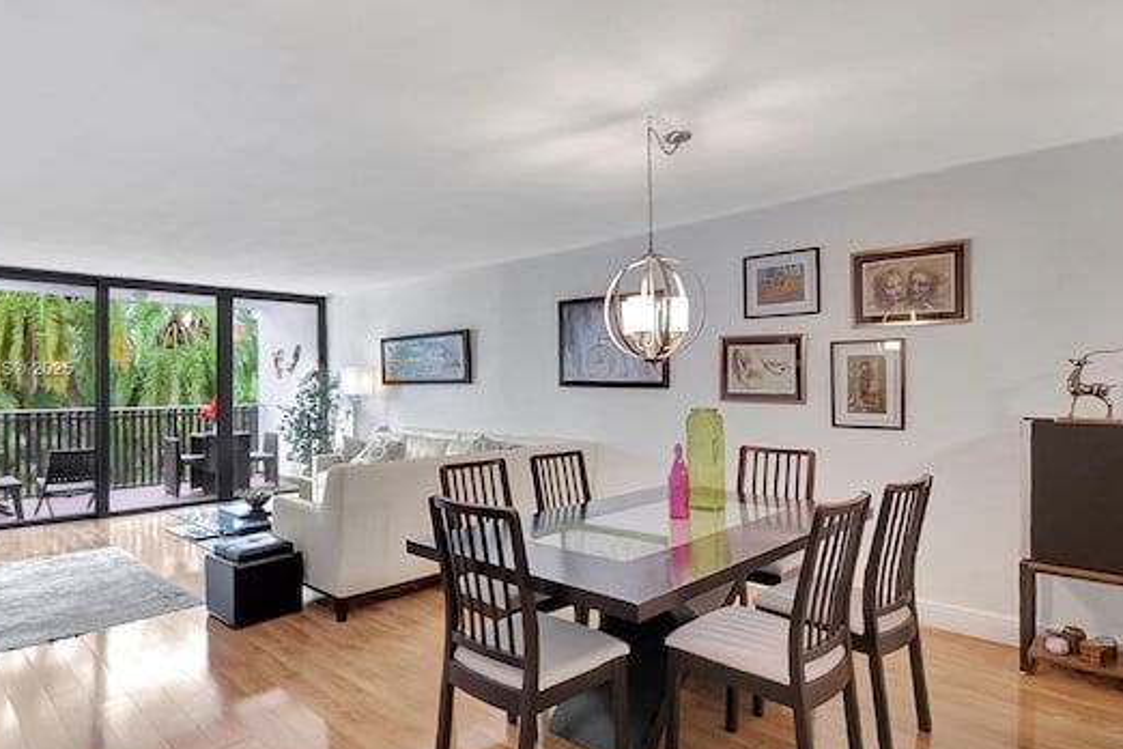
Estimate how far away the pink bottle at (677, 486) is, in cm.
293.0
